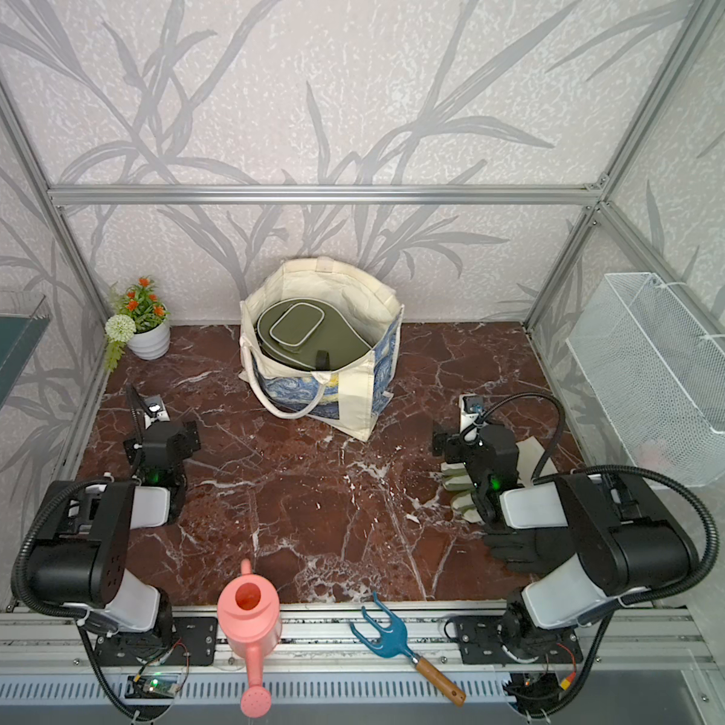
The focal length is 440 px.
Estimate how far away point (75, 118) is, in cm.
85.5
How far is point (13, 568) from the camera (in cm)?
43.6
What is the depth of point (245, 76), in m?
0.809
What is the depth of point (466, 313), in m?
1.269
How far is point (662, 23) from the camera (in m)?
0.748
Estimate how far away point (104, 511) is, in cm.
48.6
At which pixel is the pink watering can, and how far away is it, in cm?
(250, 622), 66.9 cm
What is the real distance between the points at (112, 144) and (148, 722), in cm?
102.6
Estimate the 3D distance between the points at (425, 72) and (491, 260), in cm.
49.1
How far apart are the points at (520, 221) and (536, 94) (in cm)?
27.7
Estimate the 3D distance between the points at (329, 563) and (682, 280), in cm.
81.5
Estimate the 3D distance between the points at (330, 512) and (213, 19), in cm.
91.5
